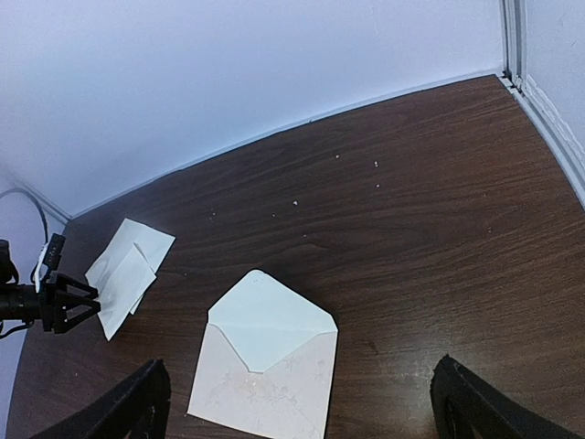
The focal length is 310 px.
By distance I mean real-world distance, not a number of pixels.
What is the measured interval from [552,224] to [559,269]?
0.159 ft

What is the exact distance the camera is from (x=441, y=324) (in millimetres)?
239

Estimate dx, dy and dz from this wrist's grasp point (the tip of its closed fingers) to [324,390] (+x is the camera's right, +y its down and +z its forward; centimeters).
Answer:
(2.3, 10.1, 15.6)

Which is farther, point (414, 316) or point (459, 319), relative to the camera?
point (414, 316)

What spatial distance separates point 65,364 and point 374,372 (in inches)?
21.55

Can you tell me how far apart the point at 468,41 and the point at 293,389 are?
50.9cm

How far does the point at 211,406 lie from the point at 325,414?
0.420 ft

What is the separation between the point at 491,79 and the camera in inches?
14.53

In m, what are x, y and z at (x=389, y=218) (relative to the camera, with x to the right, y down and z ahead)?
(0.100, 0.001, 0.323)

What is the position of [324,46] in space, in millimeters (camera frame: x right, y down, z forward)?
(41, -249, 404)

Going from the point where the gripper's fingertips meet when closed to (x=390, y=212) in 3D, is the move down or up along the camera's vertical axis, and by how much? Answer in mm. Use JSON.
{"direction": "up", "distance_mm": 60}

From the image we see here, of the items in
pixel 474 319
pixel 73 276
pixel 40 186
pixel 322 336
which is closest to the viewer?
pixel 474 319

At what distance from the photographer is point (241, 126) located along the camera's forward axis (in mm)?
530

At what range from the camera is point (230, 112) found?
0.505 meters

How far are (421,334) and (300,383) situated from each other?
12.0cm

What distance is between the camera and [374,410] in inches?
8.70

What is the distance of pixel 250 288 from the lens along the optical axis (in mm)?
311

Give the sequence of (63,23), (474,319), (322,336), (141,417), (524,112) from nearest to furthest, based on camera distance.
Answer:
1. (141,417)
2. (474,319)
3. (322,336)
4. (524,112)
5. (63,23)

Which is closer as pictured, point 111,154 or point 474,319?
point 474,319

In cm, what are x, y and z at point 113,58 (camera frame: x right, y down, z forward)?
(-30.9, -26.7, 41.3)

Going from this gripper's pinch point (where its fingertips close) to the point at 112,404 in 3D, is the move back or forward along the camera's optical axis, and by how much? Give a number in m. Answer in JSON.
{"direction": "back", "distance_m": 0.031}

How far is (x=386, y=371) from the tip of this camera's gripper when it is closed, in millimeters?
181

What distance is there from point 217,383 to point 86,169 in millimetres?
619

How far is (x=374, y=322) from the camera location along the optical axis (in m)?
0.267

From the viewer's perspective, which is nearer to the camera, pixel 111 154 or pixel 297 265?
pixel 297 265

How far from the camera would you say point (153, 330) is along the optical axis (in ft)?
1.234

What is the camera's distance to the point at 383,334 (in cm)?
25.8
